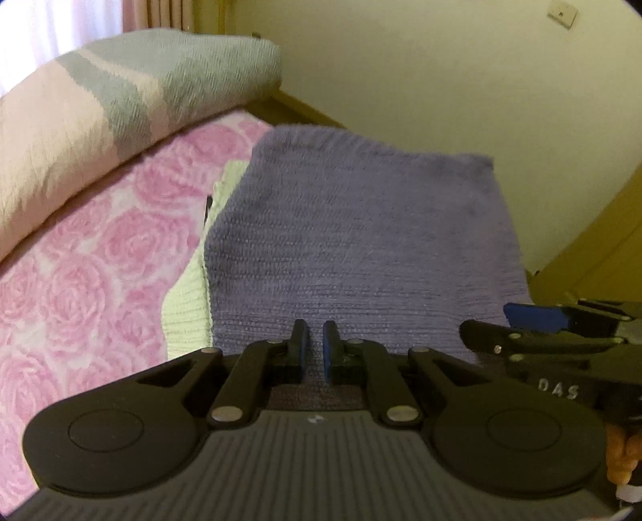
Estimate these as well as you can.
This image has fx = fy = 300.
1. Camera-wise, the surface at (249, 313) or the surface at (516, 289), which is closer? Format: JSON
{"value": "surface at (249, 313)"}
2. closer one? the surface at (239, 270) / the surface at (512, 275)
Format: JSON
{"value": "surface at (239, 270)"}
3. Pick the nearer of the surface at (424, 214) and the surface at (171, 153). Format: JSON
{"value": "surface at (424, 214)"}
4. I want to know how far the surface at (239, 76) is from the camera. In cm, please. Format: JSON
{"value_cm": 48}
